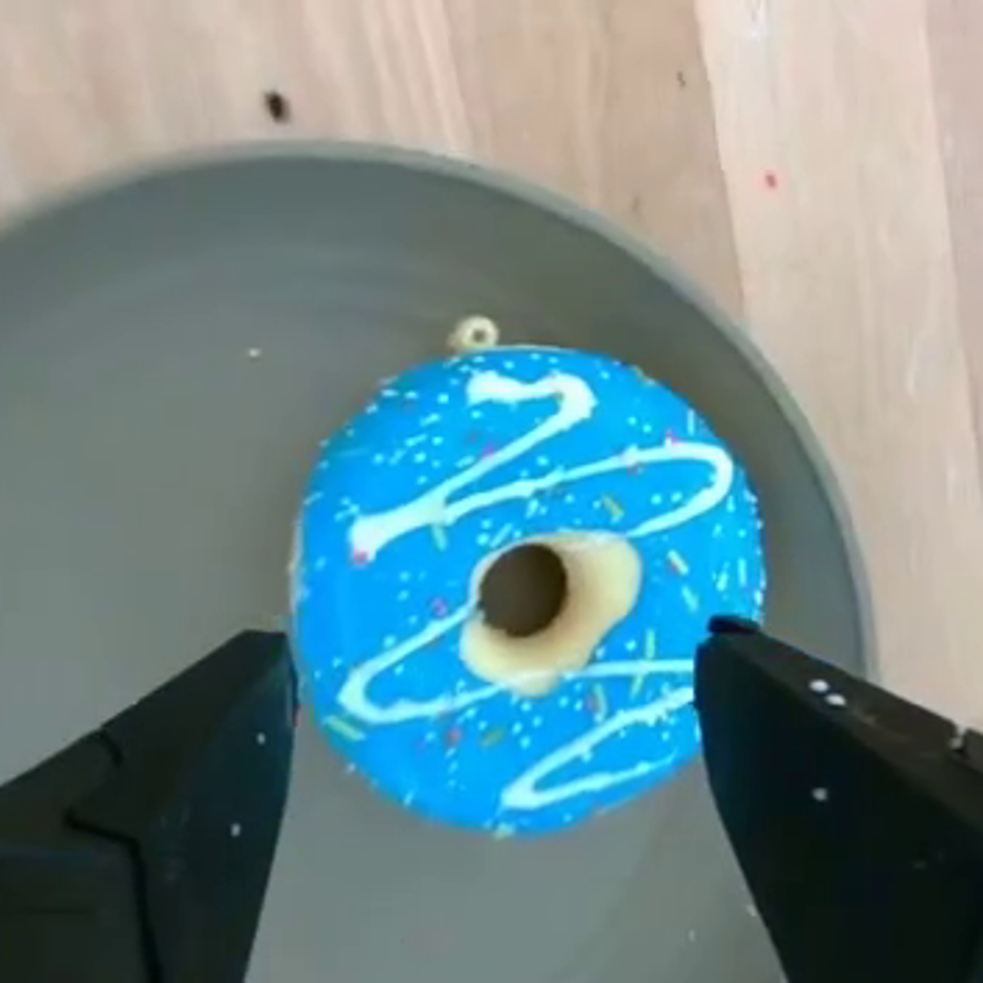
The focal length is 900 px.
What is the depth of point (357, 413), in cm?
14.5
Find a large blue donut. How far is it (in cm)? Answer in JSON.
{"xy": [519, 441], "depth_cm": 13.9}
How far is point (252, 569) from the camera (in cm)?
16.1
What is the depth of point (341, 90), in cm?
15.6
